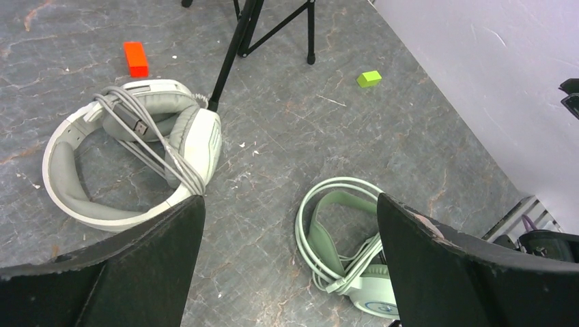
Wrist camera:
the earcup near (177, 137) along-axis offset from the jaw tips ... 17 cm
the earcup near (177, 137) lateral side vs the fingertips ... Left
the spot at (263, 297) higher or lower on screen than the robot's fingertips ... Lower
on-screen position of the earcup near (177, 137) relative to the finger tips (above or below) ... Above
